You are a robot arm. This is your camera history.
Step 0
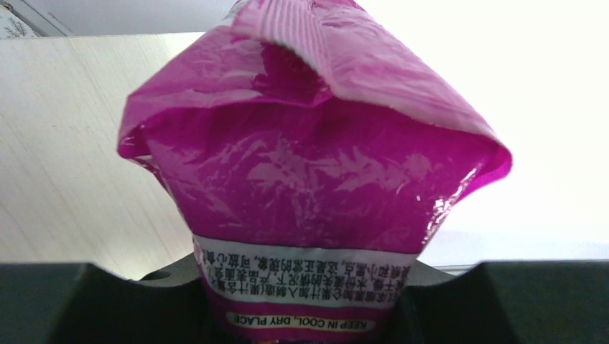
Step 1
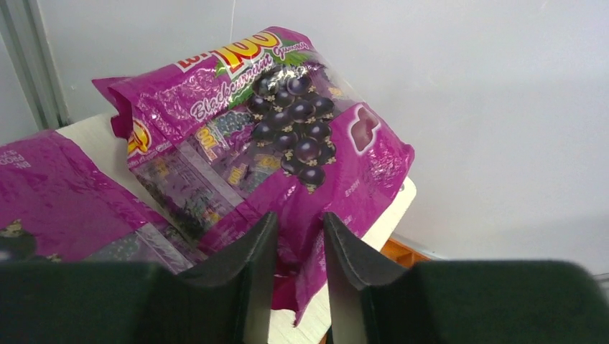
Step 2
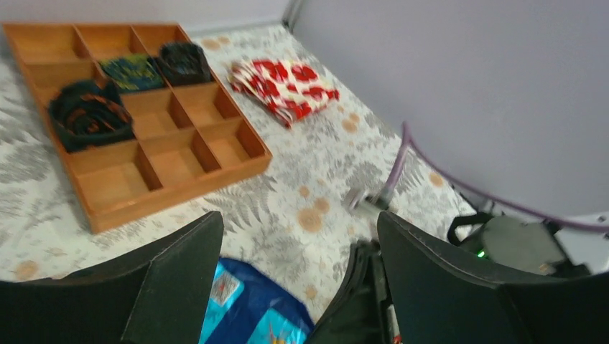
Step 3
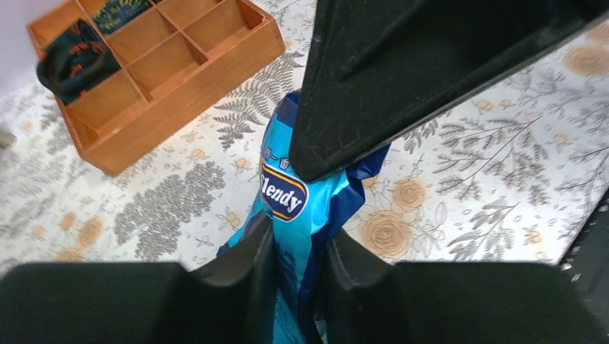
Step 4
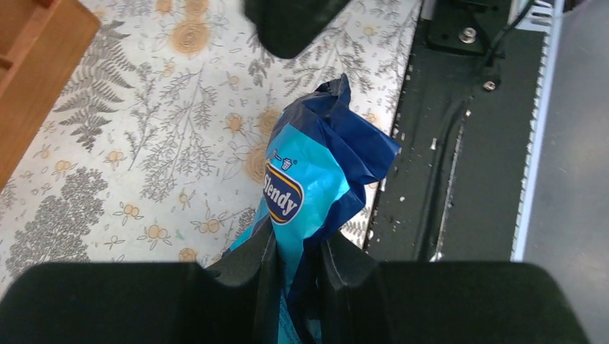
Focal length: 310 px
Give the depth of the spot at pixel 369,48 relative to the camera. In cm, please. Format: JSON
{"answer_cm": 31.4}

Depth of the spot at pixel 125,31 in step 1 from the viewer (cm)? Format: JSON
{"answer_cm": 36.5}

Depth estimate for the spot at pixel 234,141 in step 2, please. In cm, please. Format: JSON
{"answer_cm": 54.0}

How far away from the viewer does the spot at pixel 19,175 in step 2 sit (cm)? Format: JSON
{"answer_cm": 37.8}

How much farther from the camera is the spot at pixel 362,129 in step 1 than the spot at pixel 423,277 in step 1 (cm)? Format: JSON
{"answer_cm": 14.6}

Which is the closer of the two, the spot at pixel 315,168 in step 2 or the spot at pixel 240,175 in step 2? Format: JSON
{"answer": "spot at pixel 240,175 in step 2"}

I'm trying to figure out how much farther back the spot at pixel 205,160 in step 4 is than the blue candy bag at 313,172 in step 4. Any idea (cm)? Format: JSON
{"answer_cm": 20.6}

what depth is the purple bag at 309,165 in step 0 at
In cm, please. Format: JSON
{"answer_cm": 5.9}

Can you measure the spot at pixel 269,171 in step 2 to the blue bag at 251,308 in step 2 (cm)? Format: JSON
{"answer_cm": 26.3}

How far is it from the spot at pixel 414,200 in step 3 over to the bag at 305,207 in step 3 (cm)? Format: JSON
{"answer_cm": 19.3}

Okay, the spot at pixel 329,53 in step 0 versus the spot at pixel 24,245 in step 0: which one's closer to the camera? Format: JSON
{"answer": "spot at pixel 329,53 in step 0"}

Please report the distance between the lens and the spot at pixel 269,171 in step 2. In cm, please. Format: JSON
{"answer_cm": 53.8}

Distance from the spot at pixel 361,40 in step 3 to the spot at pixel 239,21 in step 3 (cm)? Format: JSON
{"answer_cm": 39.1}

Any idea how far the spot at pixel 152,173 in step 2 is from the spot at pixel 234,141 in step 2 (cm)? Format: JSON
{"answer_cm": 16.1}

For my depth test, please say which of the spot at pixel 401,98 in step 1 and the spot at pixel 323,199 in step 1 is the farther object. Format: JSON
{"answer": "spot at pixel 401,98 in step 1"}

